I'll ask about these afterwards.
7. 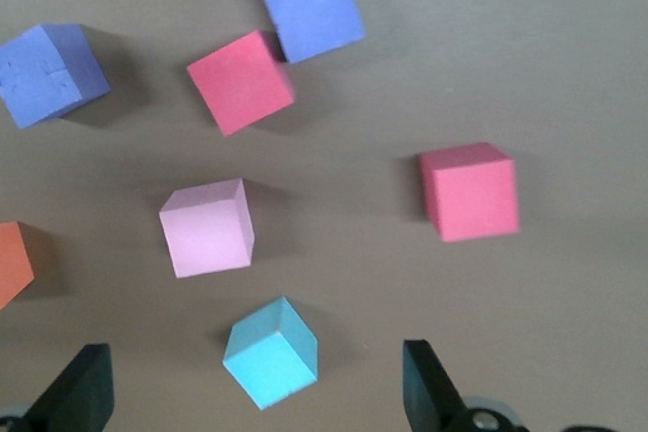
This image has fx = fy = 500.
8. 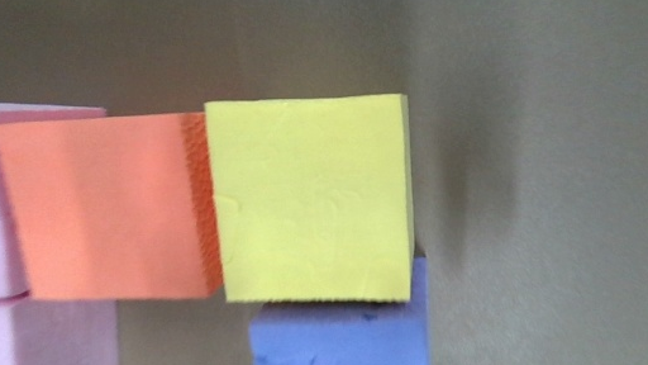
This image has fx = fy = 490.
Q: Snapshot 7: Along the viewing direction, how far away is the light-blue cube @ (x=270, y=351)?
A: Maybe 42.9 cm.
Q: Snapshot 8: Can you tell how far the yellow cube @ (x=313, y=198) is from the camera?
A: It's 15.0 cm away.
